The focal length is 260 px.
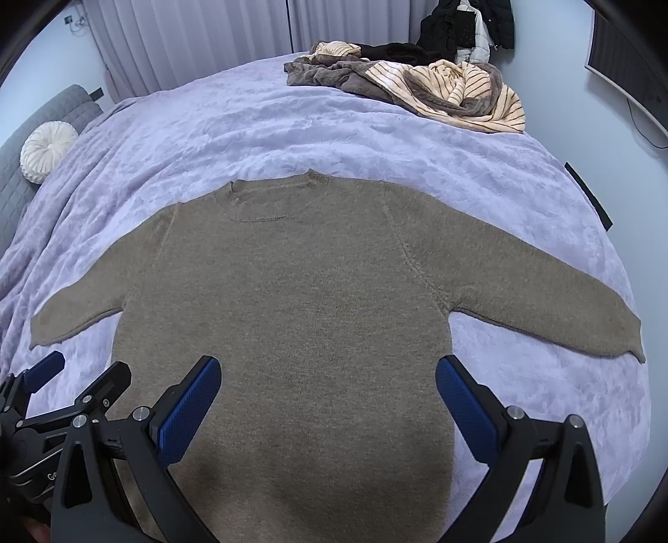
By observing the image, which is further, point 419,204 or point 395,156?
point 395,156

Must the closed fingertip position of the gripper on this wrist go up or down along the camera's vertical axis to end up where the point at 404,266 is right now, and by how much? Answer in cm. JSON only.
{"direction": "up", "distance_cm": 5.7}

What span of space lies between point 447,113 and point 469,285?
1.398 ft

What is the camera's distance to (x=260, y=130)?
1.438ft

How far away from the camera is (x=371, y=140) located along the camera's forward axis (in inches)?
15.17

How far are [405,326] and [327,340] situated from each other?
3.08 inches

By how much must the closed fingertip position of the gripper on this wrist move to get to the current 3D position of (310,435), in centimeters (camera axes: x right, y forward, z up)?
(-1.6, 6.6, -9.4)

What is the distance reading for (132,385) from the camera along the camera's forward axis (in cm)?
22.7

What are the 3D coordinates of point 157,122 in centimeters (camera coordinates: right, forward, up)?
(-66.1, 67.8, 63.0)

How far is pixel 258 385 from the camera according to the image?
0.724ft

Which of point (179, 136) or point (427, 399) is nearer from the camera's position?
point (427, 399)

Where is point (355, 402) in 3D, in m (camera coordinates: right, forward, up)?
(0.025, 0.211, -0.105)

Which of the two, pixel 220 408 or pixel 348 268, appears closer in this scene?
pixel 220 408

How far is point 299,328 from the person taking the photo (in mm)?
251

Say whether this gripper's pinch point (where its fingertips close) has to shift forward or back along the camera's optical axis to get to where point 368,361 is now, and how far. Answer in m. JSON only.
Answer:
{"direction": "forward", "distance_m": 0.100}

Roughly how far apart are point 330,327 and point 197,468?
20.1cm

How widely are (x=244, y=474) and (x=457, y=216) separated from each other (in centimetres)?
38.5

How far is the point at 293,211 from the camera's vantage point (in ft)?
1.096

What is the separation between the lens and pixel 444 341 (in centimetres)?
23.3

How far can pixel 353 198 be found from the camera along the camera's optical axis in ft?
1.097

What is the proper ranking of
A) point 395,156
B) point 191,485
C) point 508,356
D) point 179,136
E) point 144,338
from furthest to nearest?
point 179,136 → point 395,156 → point 144,338 → point 508,356 → point 191,485

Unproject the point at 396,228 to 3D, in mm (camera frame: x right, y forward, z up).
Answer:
(86, 304, 69)

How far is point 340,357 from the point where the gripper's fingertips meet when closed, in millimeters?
108

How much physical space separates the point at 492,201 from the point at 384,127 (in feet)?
0.776

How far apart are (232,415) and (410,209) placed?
0.316 metres

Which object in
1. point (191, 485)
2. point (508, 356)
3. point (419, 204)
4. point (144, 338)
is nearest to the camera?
point (191, 485)

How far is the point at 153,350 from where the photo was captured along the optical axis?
24.9 centimetres
